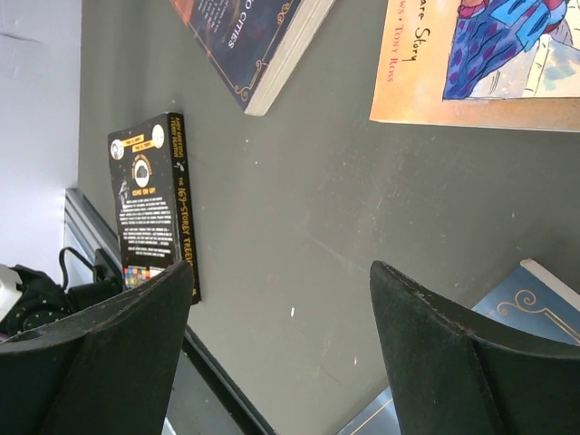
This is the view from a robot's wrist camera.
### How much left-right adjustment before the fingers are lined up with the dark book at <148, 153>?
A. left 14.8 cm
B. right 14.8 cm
A.

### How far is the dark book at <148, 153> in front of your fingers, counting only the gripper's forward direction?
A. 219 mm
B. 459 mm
A.

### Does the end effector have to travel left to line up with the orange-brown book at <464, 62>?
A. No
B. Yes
A.

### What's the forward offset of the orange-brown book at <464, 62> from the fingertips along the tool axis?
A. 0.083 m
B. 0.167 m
A.

